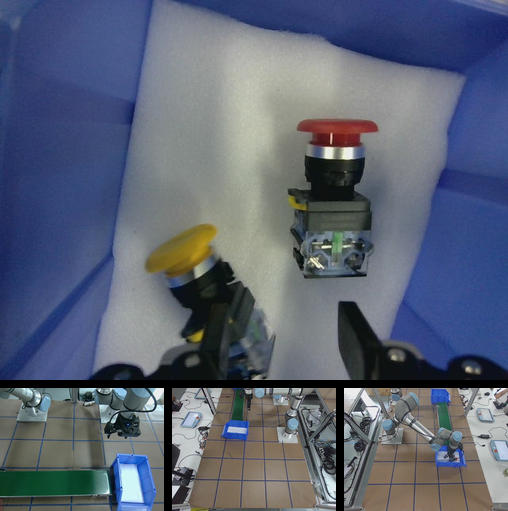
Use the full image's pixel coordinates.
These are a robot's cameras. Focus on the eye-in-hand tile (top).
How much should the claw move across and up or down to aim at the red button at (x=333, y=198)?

1 inch to the right, then 2 inches up.

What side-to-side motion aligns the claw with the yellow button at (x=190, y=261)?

2 inches to the left.

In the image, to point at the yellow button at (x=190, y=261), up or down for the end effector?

Up.

